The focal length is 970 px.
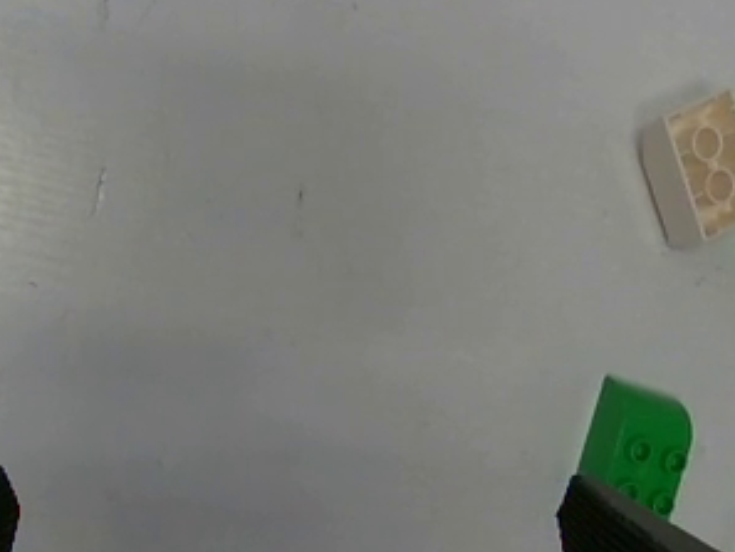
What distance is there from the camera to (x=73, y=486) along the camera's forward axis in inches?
11.49

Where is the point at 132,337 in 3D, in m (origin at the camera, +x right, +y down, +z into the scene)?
(-0.074, 0.020, 0.299)

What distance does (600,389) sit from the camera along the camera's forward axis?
361 millimetres

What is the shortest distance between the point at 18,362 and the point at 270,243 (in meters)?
0.087

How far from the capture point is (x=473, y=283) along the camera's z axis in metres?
0.342

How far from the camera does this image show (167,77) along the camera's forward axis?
0.997 ft

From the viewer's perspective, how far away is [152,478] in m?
0.301

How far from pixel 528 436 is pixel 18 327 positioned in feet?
0.591

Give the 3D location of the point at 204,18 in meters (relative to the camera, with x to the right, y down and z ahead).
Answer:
(-0.051, -0.079, 0.308)

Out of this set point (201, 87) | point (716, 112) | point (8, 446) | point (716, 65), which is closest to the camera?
point (8, 446)

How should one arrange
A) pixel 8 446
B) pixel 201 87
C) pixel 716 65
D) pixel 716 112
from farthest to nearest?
pixel 716 65 > pixel 716 112 > pixel 201 87 > pixel 8 446

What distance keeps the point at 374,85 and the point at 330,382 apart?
0.099 metres

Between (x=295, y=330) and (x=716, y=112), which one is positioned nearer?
(x=295, y=330)

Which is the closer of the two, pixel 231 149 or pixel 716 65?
pixel 231 149

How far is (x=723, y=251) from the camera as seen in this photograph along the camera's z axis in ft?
1.250

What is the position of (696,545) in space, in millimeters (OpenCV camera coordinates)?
(38, 31, 110)

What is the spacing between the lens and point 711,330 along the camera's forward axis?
0.379 metres

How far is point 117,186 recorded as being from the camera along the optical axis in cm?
29.8

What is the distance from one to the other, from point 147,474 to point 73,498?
0.024m

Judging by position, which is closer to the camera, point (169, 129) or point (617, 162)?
point (169, 129)

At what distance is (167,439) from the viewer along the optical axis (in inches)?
11.92

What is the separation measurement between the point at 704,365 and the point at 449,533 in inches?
4.80

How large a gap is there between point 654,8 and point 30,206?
0.233m
